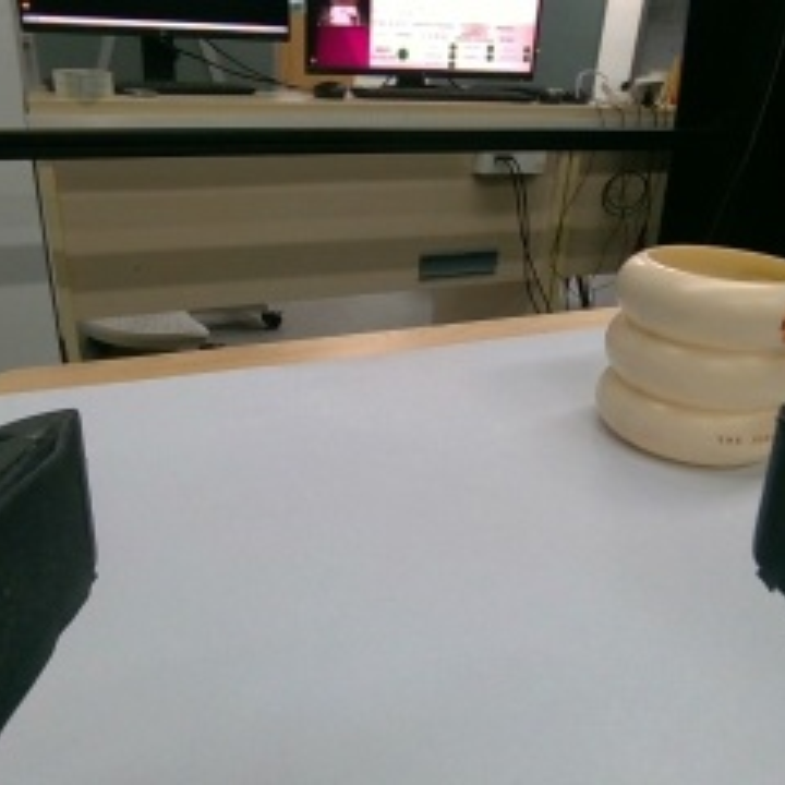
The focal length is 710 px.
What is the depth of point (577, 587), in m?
0.283
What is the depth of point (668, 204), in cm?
153.0
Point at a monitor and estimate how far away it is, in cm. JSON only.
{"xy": [407, 40], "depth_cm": 175.6}
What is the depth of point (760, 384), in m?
0.347
